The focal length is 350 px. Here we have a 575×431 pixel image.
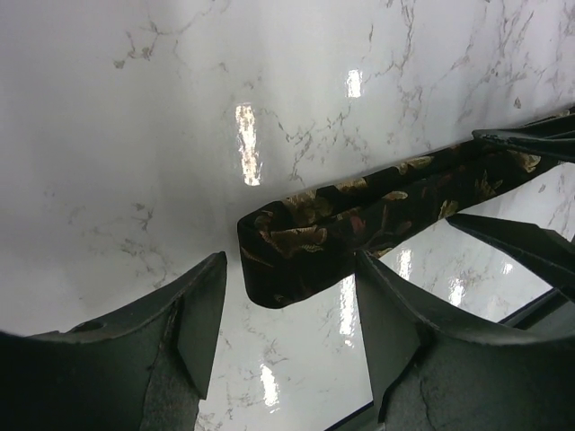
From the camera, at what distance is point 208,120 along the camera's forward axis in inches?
5.56

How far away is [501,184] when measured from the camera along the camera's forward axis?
24.3cm

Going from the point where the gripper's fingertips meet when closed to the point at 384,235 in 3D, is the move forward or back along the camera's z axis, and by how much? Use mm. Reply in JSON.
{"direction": "forward", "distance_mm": 25}

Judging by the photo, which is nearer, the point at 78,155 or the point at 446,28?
the point at 78,155

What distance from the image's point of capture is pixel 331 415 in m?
0.254

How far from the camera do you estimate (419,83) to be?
0.194m

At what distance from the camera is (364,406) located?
27.4 centimetres

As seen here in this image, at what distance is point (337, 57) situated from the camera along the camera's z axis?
162 millimetres

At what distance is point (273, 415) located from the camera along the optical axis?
0.220m

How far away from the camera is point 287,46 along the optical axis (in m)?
0.148

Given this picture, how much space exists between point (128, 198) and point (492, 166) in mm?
223

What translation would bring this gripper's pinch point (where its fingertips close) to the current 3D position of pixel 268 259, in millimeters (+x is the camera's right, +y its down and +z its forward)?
(-8, -2, -10)

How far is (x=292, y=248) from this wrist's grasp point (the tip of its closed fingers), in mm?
12

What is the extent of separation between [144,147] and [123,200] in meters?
0.022

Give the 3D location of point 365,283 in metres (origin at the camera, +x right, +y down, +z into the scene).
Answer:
(0.026, 0.024, 0.128)

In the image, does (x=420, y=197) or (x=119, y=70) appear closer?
(x=119, y=70)

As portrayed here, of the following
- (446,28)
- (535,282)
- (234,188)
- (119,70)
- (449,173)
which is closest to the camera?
(119,70)

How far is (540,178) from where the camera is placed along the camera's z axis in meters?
0.305

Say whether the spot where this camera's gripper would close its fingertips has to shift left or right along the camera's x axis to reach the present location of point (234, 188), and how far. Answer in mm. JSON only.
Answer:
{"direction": "left", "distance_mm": 24}

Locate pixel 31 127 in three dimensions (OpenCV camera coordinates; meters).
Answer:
(-0.084, -0.029, 0.112)

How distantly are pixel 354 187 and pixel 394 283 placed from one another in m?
0.084

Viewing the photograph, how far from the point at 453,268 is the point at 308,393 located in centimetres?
14.5

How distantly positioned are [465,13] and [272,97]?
130 millimetres

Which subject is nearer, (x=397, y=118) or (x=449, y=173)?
(x=397, y=118)

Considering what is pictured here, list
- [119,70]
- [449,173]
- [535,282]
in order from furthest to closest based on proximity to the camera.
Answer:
1. [535,282]
2. [449,173]
3. [119,70]

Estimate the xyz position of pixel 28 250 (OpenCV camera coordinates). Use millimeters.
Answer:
(-93, 12, 123)

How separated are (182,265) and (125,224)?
0.101 ft
